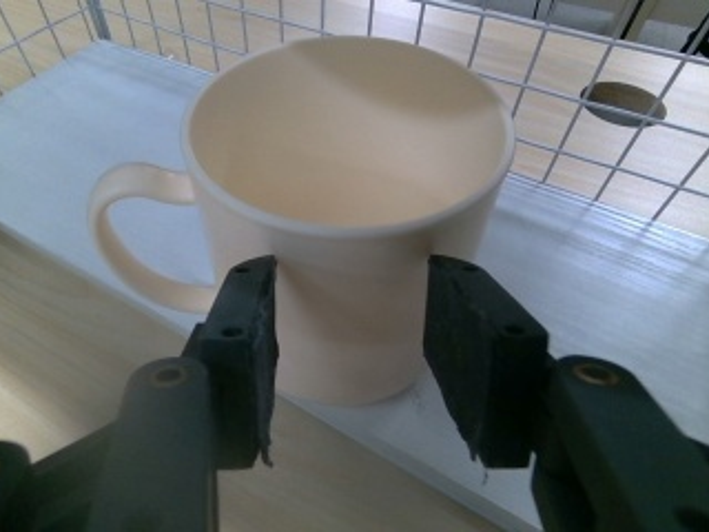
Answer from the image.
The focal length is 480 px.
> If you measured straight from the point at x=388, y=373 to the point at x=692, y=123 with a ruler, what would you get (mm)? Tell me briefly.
277 mm or so.
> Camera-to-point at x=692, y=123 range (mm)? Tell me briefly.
Around 312 mm.
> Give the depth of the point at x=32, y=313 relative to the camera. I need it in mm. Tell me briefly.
Around 201 mm.
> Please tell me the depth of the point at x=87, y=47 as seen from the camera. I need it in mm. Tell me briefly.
Looks like 316 mm.
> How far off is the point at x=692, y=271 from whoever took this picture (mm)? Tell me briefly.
Roughly 215 mm from the viewpoint.
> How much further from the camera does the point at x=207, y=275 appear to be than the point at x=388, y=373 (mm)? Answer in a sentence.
The point at x=207, y=275 is farther by 43 mm.
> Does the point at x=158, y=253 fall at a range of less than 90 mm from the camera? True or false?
False
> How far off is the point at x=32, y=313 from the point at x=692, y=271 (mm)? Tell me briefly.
About 286 mm apart.
